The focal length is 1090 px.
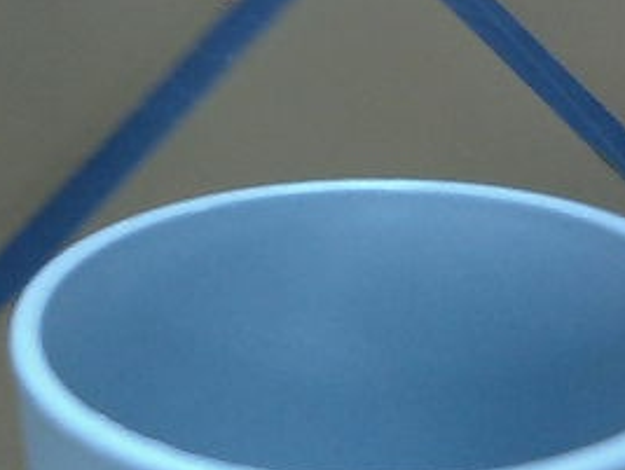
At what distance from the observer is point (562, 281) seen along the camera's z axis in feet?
0.51

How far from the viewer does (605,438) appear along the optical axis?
0.498ft

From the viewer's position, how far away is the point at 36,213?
245mm

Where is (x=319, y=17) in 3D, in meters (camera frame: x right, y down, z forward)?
(0.002, -0.052, 0.257)

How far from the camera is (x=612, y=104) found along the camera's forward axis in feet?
0.91

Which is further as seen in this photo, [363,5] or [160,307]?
[363,5]

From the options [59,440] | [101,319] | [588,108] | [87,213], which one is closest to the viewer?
[59,440]

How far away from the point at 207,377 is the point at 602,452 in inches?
2.27

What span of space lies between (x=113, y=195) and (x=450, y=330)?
117 millimetres

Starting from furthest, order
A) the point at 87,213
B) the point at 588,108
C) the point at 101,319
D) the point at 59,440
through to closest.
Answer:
1. the point at 588,108
2. the point at 87,213
3. the point at 101,319
4. the point at 59,440

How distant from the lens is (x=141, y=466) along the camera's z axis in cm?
10.4

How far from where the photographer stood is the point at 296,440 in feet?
0.50

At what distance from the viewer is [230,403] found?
149 millimetres

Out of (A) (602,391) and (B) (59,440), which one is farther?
(A) (602,391)

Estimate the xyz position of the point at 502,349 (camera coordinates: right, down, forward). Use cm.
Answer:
(2.6, 1.6, 15.3)

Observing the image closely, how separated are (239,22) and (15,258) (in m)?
0.07

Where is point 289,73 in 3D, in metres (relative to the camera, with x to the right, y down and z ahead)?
(-0.006, -0.038, 0.256)

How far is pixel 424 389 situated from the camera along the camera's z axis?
0.15 meters

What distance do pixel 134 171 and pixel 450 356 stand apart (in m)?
0.12

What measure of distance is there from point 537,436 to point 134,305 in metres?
0.06

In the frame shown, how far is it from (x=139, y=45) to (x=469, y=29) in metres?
0.08

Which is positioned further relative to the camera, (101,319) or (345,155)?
(345,155)

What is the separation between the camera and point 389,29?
261 millimetres
